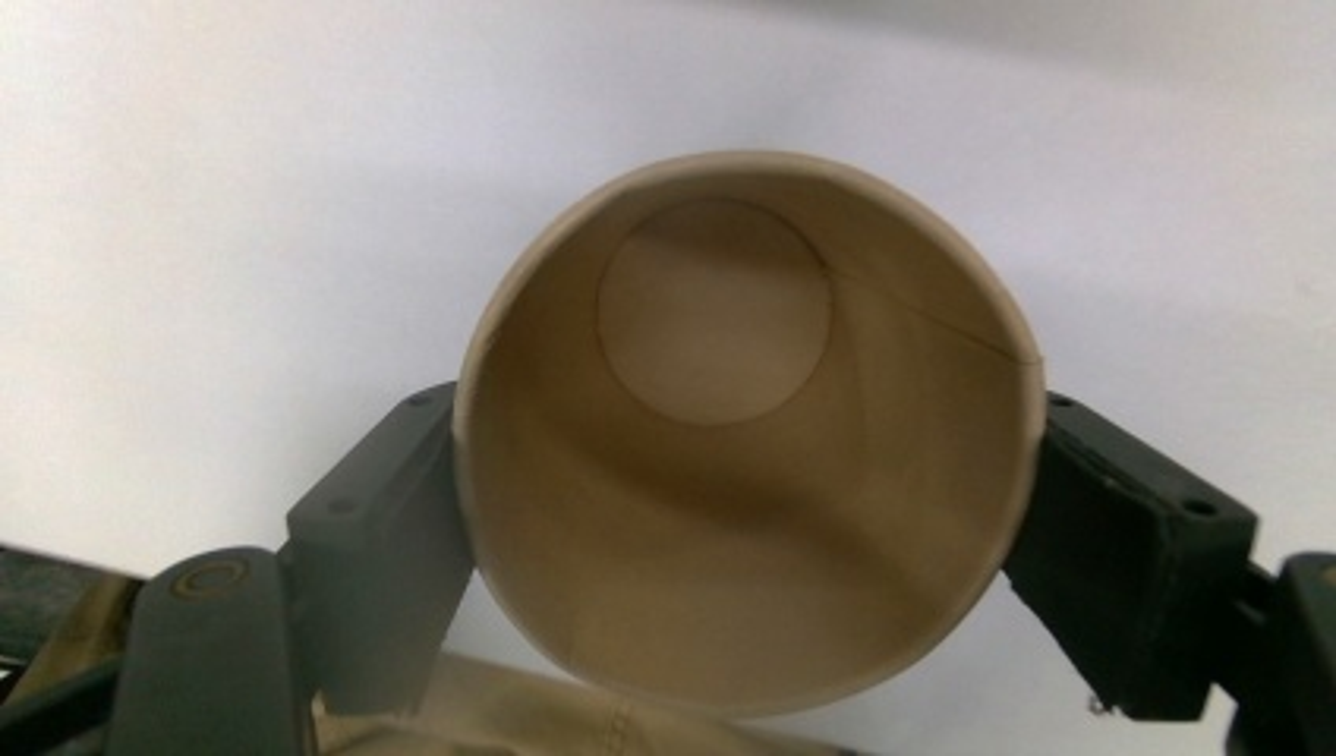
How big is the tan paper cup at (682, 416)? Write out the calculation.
Physical size ≈ 6.2 cm
Opposite edges: (464, 365), (1025, 497)
Size in pixels = √((1025 - 464)² + (497 - 365)²) = 576 px
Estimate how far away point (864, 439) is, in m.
0.113
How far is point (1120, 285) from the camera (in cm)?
18.1
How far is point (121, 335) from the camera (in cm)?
20.3
